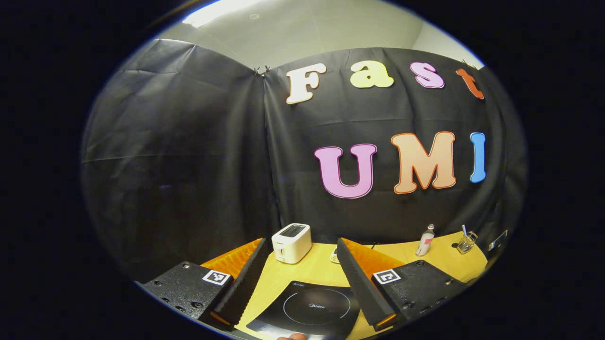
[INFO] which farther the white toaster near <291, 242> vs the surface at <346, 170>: The surface at <346, 170>
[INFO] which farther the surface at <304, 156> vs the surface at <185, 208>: The surface at <304, 156>
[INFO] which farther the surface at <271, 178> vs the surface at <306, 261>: The surface at <271, 178>
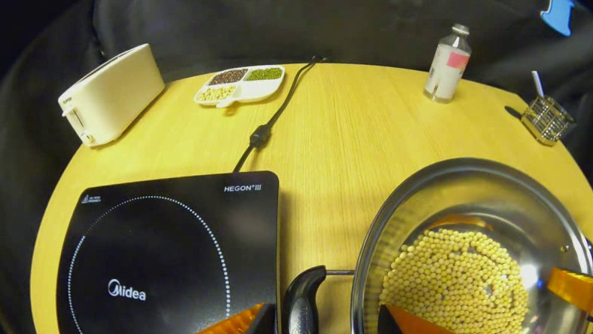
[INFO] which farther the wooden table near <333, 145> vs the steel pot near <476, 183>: The wooden table
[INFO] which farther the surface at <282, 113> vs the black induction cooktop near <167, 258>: The surface at <282, 113>
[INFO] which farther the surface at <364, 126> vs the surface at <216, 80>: The surface at <216, 80>
